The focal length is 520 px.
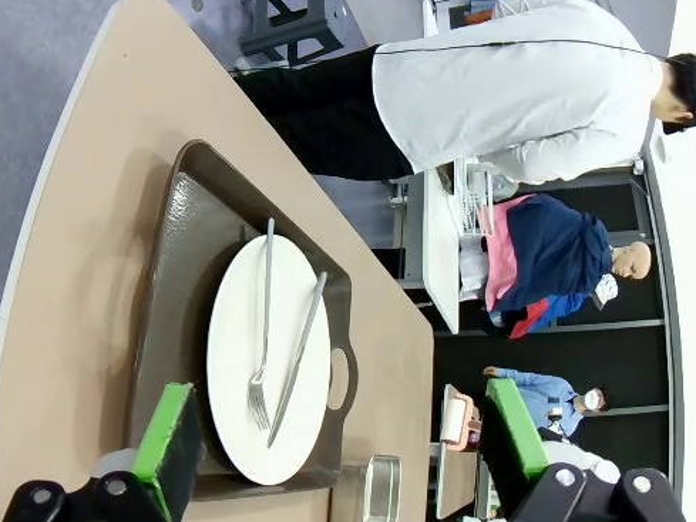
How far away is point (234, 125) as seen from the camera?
50.4 cm

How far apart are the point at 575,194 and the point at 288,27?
14.487 ft

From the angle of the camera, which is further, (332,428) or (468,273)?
(468,273)

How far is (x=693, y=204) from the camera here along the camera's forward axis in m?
4.373

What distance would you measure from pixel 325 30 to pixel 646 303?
4.200m

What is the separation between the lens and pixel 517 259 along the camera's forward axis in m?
2.239

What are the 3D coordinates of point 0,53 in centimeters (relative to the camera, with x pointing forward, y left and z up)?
(100.2, 85.9, 51.3)

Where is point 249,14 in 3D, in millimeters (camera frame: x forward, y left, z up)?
(2226, 460, 1164)

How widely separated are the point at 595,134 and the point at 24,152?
4.601 ft

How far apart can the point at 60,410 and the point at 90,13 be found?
1434mm

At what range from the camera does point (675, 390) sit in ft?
12.672

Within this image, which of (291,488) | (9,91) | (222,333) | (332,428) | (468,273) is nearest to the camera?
(222,333)

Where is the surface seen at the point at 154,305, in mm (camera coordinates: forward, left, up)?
(378, 148, -34)

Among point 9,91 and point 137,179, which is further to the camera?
point 9,91

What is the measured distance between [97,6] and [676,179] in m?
5.253

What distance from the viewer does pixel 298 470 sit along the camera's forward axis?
57.2cm

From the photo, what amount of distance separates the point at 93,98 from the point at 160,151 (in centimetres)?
8.1

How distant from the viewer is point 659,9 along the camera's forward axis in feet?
11.260

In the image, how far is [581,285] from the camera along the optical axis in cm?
227.4

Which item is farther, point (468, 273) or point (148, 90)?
point (468, 273)

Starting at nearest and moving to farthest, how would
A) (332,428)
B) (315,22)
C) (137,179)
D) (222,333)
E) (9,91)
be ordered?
(137,179), (222,333), (332,428), (9,91), (315,22)

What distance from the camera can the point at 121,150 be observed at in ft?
1.169

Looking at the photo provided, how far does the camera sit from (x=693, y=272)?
13.543 feet
